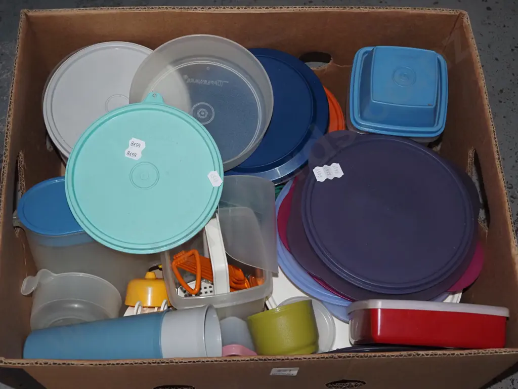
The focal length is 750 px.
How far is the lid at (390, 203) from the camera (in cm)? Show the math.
Endpoints: (302, 210), (479, 210)
Real size ≈ 18.5 cm
Apparent size = 479 − 302 = 177 px
Distance from the camera = focal length × real size ÷ apparent size = 750 × 18.5 ÷ 177 = 78.4 cm
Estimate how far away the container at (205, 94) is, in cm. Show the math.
Endpoints: (146, 56), (262, 138)
Real size ≈ 15.7 cm
Apparent size = √((262 − 146)² + (138 − 56)²) = 142 px
Distance from the camera = focal length × real size ÷ apparent size = 750 × 15.7 ÷ 142 = 82.9 cm
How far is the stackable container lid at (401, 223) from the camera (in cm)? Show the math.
Endpoints: (302, 211), (479, 211)
Real size ≈ 18.4 cm
Apparent size = 479 − 302 = 177 px
Distance from the camera = focal length × real size ÷ apparent size = 750 × 18.4 ÷ 177 = 78.0 cm
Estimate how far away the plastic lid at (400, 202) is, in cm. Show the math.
Endpoints: (302, 212), (478, 212)
Real size ≈ 18.3 cm
Apparent size = 478 − 302 = 176 px
Distance from the camera = focal length × real size ÷ apparent size = 750 × 18.3 ÷ 176 = 78.0 cm
